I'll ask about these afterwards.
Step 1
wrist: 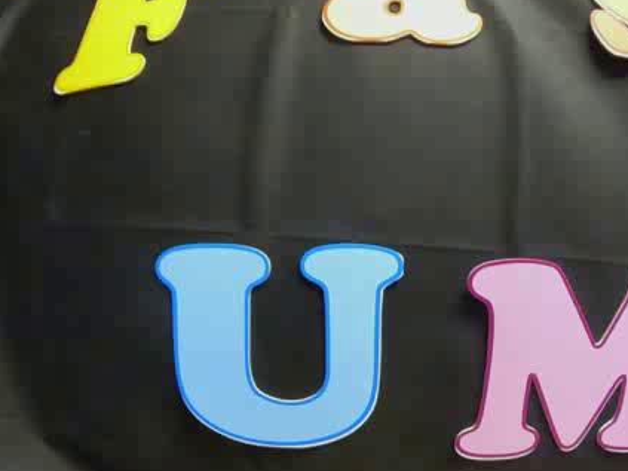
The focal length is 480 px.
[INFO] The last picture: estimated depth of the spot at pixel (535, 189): 56 centimetres
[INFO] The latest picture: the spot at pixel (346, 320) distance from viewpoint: 58 centimetres
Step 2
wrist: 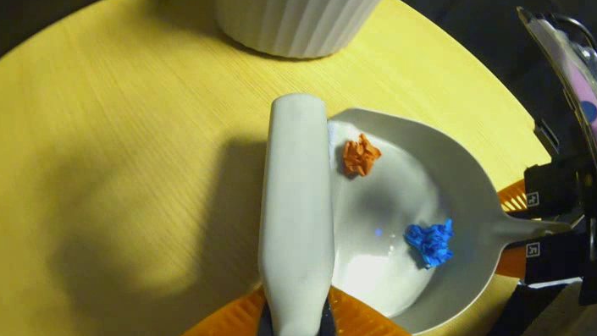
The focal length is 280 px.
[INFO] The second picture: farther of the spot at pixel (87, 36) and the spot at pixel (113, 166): the spot at pixel (87, 36)
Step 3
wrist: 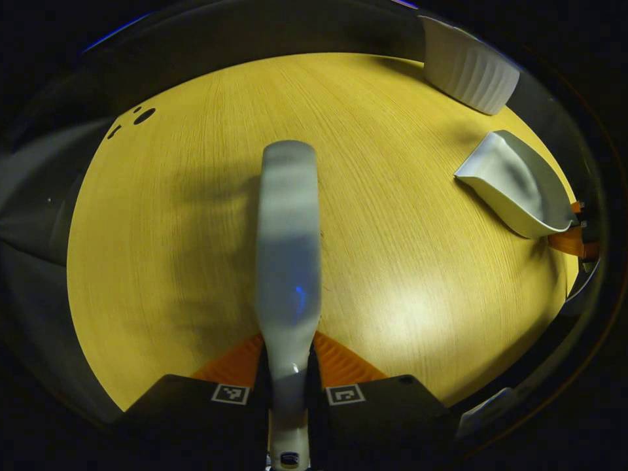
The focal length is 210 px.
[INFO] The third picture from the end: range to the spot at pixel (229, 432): 59 centimetres
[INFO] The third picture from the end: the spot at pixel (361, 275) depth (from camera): 58 centimetres
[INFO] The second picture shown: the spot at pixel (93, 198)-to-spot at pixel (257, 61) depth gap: 9 centimetres
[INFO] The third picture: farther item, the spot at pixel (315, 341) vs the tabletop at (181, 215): the tabletop at (181, 215)
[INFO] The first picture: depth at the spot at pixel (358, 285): 58 centimetres
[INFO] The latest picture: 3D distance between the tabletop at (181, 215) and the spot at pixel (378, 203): 18 centimetres
